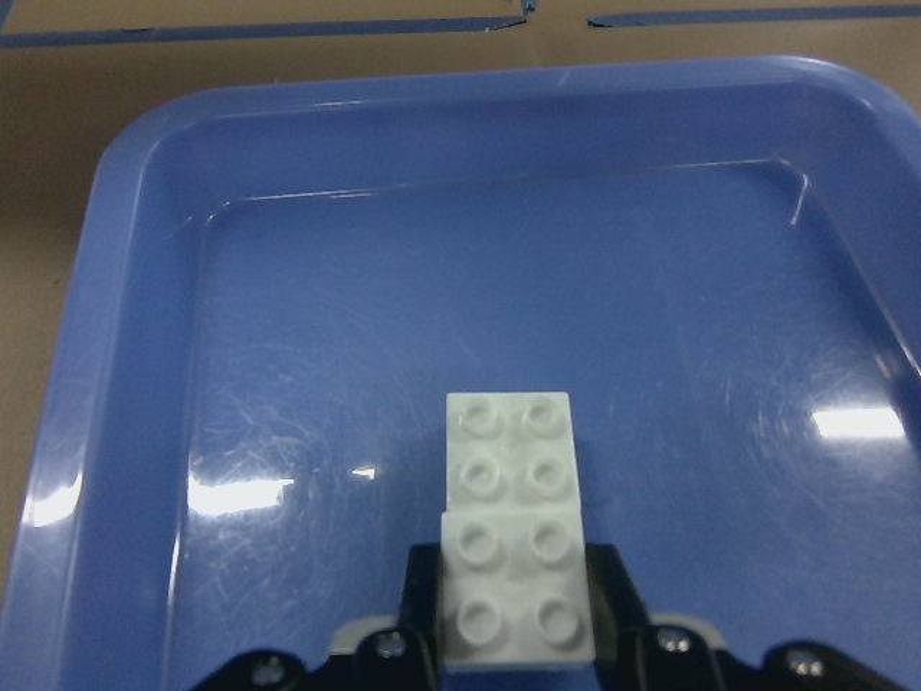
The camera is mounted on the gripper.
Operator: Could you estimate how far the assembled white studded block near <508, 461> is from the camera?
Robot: 0.165 m.
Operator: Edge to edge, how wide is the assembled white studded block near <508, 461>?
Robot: 0.032 m.
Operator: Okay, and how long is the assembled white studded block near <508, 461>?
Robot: 0.064 m.
